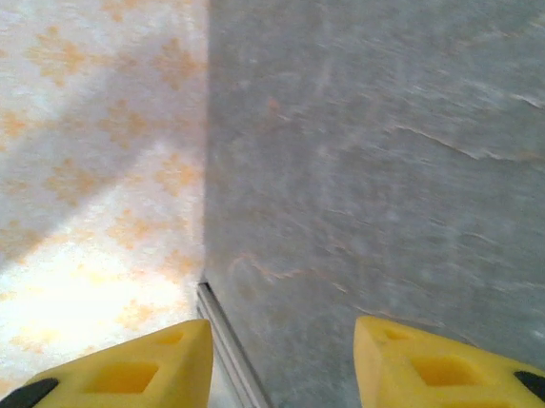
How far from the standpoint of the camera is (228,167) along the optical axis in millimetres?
403

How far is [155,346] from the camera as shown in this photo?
77 mm

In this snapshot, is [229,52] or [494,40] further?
[229,52]

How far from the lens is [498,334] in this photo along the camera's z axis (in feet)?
0.464

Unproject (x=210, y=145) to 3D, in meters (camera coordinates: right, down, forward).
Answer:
(-0.076, -0.072, 0.453)

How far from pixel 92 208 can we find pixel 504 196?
458 mm

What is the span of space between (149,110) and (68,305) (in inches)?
11.26

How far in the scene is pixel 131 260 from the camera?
52.1 cm

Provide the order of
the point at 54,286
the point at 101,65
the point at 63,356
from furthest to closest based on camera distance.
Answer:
the point at 63,356 > the point at 54,286 > the point at 101,65

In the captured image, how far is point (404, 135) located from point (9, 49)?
40.1 cm

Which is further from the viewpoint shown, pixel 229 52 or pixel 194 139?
pixel 194 139

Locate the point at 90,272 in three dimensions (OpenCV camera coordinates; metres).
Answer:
(-0.244, 0.091, 0.502)

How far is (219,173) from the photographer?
433mm

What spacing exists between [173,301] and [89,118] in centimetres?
29.9

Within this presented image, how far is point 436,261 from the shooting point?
164 millimetres

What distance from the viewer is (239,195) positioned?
0.381 m

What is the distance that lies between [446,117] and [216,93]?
30.8 cm

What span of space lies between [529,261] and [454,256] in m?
0.031

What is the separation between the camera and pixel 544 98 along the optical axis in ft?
0.385

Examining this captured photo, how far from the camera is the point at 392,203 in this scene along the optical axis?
186mm

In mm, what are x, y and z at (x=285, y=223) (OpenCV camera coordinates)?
(10, 16, 295)

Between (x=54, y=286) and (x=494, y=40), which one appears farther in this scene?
(x=54, y=286)

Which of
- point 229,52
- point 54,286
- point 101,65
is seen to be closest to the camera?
point 229,52
